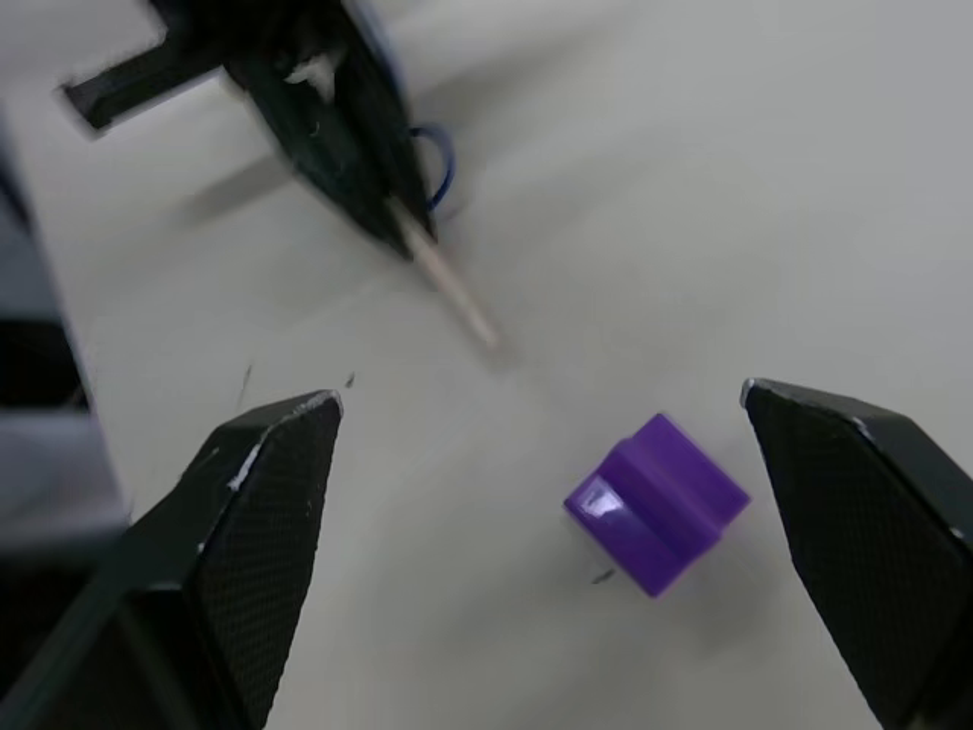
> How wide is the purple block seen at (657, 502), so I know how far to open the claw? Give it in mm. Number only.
27
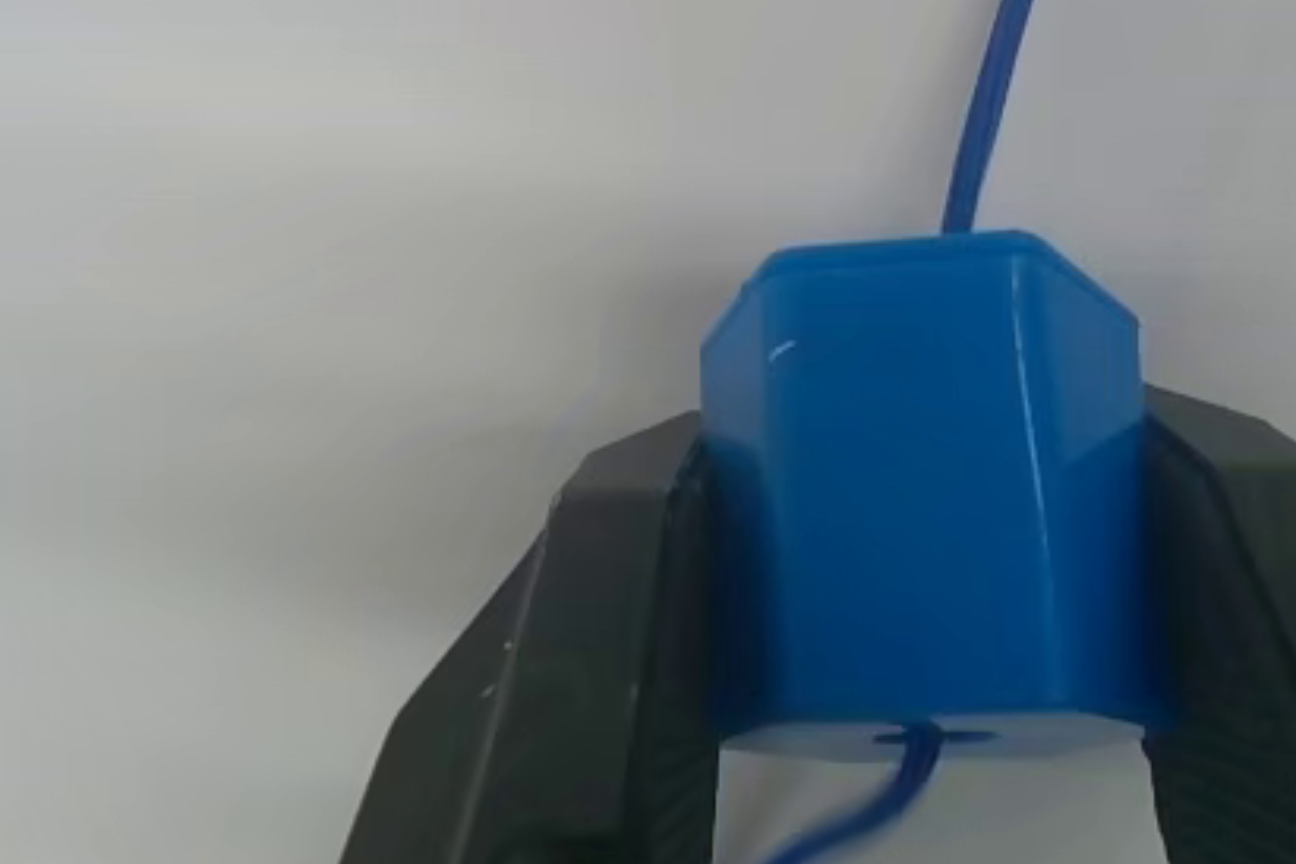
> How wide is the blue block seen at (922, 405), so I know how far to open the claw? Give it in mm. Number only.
28
